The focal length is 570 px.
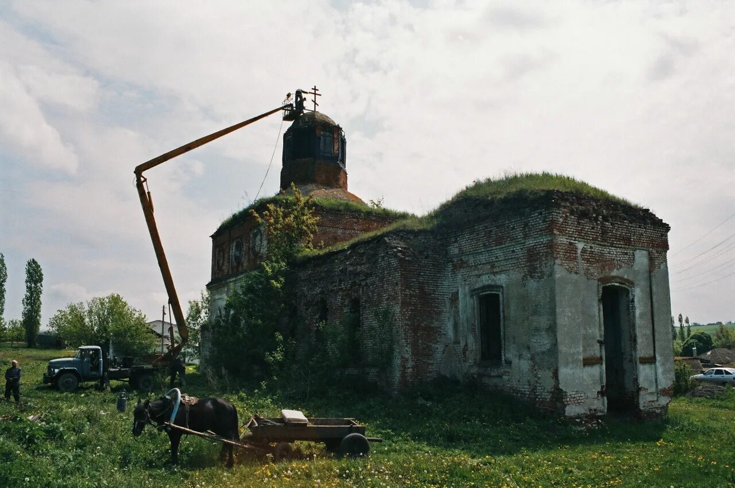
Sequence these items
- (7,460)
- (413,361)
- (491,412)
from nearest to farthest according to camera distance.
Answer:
(7,460), (491,412), (413,361)

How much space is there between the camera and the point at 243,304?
64.4ft

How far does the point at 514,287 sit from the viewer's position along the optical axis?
13.2 m

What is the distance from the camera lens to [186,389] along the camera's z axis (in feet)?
64.5

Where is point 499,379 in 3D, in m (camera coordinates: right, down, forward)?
(3.07, 3.16, 13.37)

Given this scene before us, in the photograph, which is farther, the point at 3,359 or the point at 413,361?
the point at 3,359

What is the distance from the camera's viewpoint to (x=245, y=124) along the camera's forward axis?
1000 inches

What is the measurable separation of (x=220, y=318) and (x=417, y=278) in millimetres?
11759

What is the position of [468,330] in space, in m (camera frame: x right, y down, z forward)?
(2.56, 2.19, 14.48)

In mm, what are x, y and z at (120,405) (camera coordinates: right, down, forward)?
(-5989, 3932, 13914)

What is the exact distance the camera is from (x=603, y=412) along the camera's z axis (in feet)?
40.8

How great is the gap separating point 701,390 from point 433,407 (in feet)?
47.9

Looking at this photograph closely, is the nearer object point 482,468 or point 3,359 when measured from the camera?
point 482,468

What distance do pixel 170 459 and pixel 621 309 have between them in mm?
10702

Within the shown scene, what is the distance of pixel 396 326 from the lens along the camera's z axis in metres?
14.8

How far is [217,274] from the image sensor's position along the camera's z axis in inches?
1128

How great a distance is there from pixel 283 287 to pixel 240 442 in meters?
10.9

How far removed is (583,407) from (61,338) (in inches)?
2281

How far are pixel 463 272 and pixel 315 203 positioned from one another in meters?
9.94

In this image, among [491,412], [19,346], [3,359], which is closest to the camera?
[491,412]

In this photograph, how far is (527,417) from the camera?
12.0 metres

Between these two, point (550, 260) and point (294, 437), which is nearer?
point (294, 437)

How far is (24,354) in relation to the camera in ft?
158
